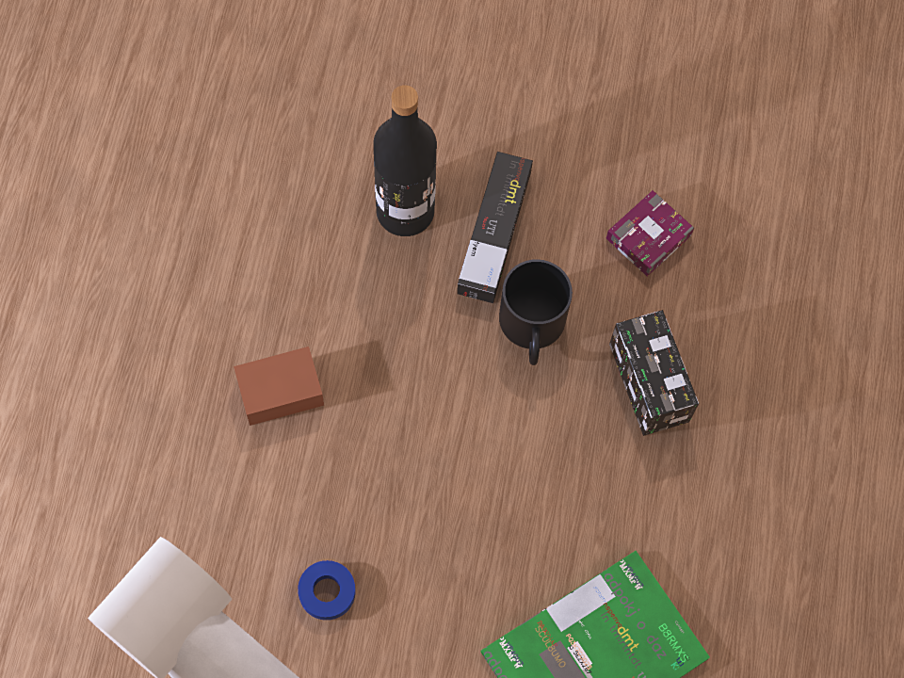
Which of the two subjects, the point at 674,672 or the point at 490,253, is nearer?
the point at 674,672

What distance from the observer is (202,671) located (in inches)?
46.38

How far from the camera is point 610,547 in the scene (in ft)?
6.57

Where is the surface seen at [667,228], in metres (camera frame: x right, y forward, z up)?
(0.275, 2.124, 0.142)

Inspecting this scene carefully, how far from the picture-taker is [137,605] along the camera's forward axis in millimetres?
1160

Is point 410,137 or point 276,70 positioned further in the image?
point 276,70

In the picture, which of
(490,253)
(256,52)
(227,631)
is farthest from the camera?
(256,52)

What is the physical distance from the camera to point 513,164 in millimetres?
2139

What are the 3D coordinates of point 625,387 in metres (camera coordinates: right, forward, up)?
(0.217, 2.072, -0.061)

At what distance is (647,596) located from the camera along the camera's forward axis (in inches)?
77.60

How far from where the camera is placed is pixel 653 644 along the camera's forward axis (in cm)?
195.1

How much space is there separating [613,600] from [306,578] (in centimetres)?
36.5

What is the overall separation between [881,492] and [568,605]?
41.5 centimetres

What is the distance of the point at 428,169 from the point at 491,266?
6.60 inches

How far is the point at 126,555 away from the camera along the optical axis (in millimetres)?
1986

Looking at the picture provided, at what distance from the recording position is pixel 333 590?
1.98m

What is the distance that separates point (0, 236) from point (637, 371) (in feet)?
2.72

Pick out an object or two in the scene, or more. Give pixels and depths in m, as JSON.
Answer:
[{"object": "block", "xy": [279, 385], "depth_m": 2.020}]
